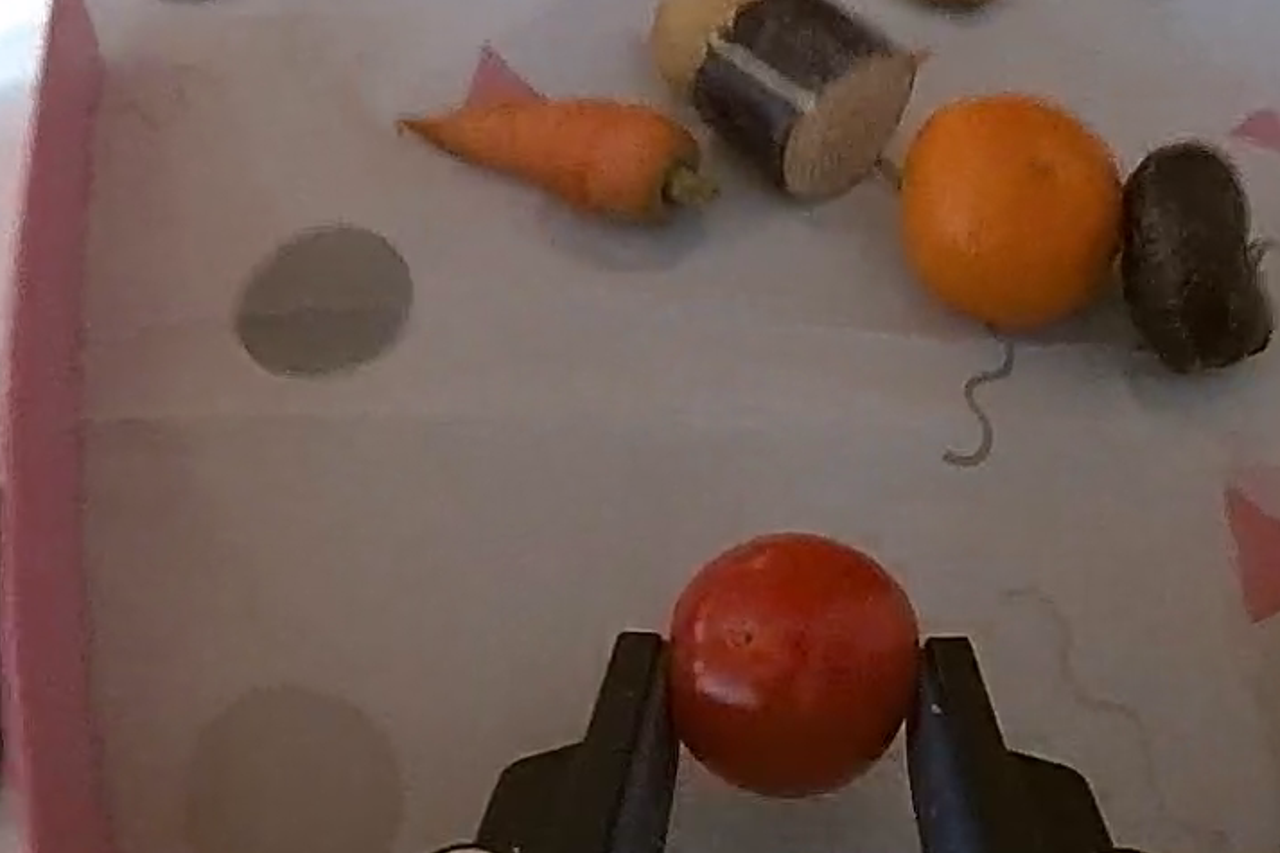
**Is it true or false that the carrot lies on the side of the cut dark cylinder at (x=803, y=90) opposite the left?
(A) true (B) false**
(B)

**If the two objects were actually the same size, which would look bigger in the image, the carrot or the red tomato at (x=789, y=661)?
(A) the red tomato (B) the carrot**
(A)

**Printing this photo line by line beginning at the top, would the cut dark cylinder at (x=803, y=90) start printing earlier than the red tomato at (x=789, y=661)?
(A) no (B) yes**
(B)

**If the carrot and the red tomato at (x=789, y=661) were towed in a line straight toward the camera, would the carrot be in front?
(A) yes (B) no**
(B)

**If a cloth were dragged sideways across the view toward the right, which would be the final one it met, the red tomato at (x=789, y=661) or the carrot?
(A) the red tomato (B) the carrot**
(A)

